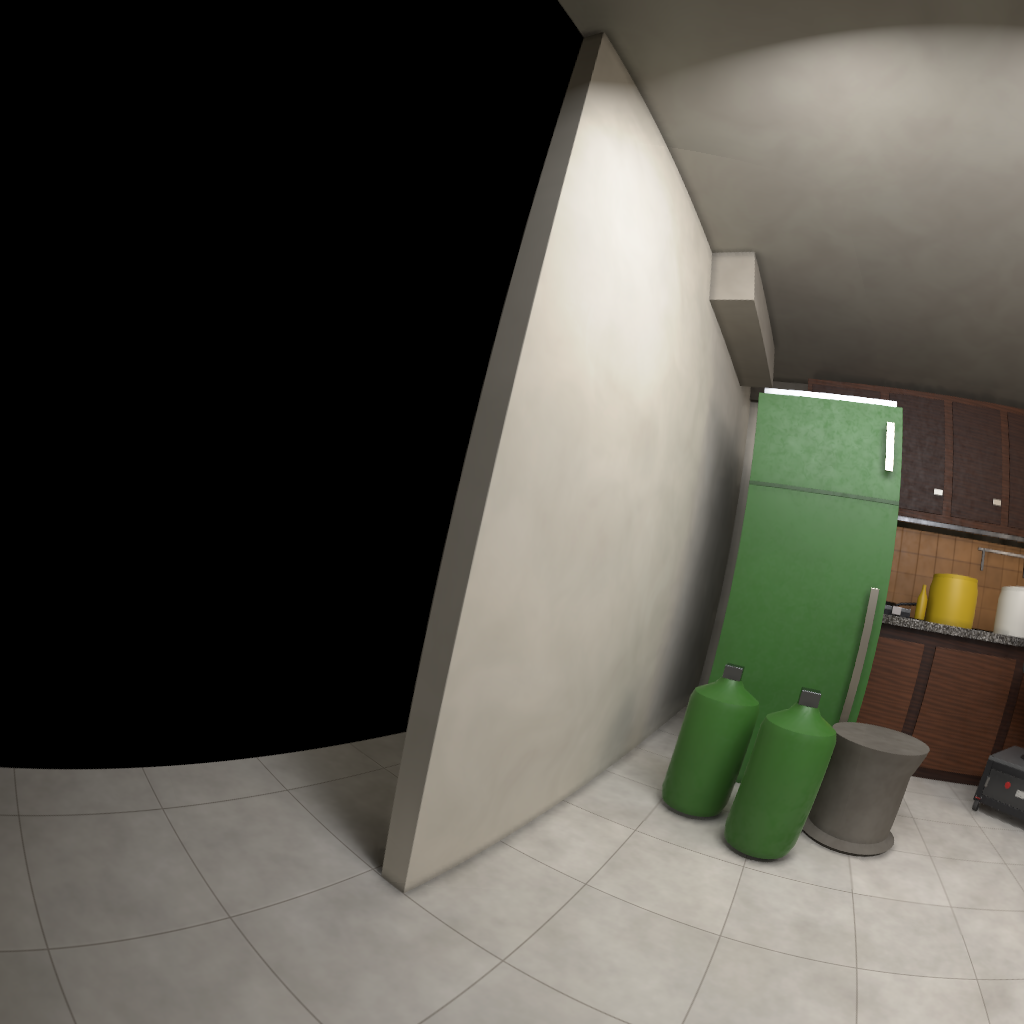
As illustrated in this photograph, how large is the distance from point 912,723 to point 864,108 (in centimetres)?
301.3

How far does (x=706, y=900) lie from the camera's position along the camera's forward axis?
0.948 metres

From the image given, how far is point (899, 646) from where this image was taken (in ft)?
6.660

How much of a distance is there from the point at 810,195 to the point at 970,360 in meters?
1.791

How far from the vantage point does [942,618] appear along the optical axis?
196.5 cm

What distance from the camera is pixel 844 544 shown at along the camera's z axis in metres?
1.766

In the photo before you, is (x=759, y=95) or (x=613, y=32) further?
(x=759, y=95)

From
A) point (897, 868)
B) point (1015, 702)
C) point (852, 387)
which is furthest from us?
point (852, 387)

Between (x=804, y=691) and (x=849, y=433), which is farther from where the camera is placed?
(x=849, y=433)

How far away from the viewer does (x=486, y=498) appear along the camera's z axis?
923mm

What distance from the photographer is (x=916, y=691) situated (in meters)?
1.921

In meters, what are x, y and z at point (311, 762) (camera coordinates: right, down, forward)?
(-0.670, 0.838, 1.358)

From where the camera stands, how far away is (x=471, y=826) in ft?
3.433

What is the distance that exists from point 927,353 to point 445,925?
3740mm

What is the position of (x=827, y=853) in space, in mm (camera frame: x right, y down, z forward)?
(1133, 1226, 1147)

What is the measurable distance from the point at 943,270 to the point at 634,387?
1956 mm

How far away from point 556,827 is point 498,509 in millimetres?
1095

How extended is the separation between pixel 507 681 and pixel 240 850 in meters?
0.800

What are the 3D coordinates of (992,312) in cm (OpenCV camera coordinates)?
(264.8, -109.9, 151.7)

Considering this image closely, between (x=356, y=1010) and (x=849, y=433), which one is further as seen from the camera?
(x=849, y=433)

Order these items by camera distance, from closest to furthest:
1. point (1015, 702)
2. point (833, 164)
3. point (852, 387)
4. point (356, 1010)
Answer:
point (356, 1010)
point (833, 164)
point (1015, 702)
point (852, 387)

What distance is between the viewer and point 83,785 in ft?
2.390

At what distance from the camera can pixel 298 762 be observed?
1.329 m
